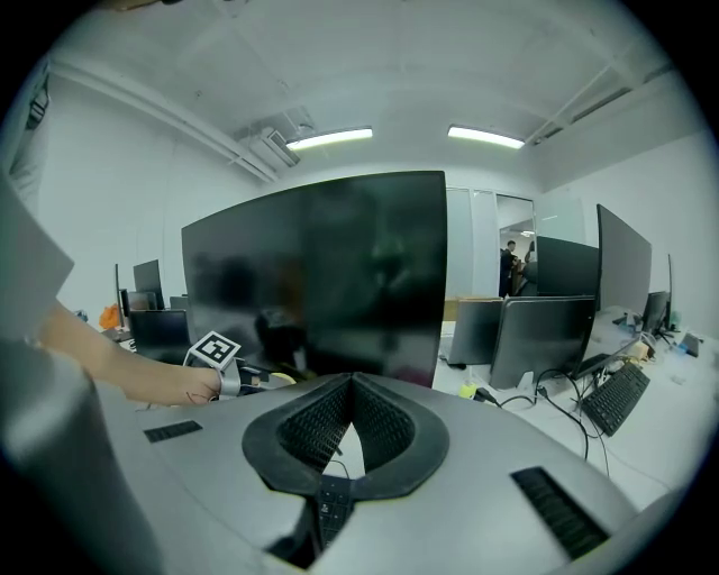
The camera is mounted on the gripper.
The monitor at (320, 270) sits 0.25 m from the camera.
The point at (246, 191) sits 2.50 m from the camera.
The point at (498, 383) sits 0.34 m from the camera.
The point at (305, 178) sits 2.68 m from the camera.
